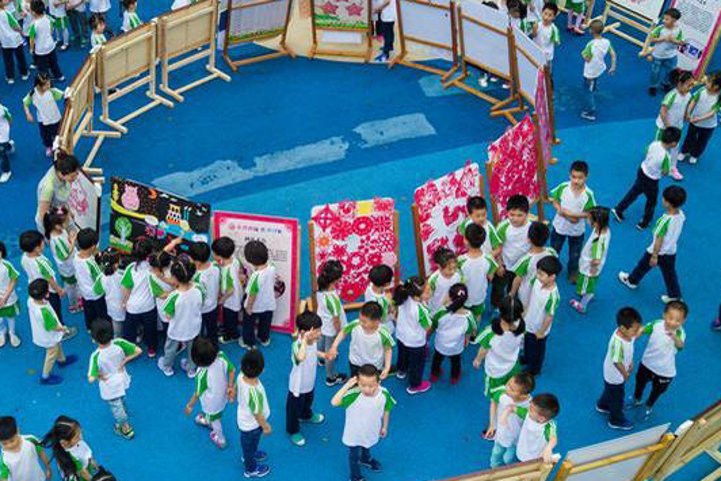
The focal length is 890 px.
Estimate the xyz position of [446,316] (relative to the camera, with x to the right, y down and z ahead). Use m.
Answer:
(0.86, 0.76, 9.02)

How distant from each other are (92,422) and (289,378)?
2104 millimetres

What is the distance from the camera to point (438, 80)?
48.0 feet

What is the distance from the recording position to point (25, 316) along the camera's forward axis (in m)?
10.3

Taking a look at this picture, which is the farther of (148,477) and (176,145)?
(176,145)

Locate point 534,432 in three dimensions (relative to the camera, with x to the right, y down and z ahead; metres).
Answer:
(1.50, 1.67, 7.84)

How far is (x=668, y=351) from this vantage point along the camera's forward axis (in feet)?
28.7

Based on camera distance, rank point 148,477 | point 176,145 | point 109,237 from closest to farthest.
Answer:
point 148,477
point 109,237
point 176,145

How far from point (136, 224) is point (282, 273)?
1804 millimetres

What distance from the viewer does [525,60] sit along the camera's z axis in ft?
42.5

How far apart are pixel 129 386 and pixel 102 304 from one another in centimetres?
96

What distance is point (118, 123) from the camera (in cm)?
1335

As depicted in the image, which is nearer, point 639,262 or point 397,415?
point 397,415

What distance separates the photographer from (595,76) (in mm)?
13241

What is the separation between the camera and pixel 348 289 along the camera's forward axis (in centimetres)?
1013

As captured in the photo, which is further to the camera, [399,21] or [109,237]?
[399,21]

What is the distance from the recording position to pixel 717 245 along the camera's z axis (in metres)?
11.7

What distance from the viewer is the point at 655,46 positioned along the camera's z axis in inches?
549

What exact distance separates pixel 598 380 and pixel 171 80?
8478 millimetres

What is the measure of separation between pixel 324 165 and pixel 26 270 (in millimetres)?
4468

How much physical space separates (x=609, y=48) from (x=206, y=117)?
6.07 m

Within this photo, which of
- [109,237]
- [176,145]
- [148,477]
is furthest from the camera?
[176,145]

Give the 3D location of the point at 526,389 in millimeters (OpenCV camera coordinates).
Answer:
(1435, 1297, 7874)
